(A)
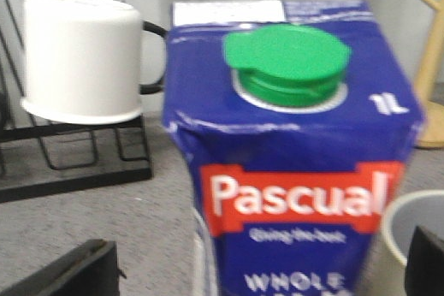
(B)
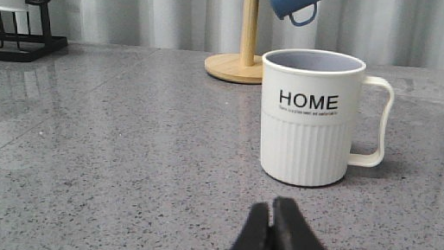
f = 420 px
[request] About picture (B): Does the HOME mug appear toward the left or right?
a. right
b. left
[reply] a
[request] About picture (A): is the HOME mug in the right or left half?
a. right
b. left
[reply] b
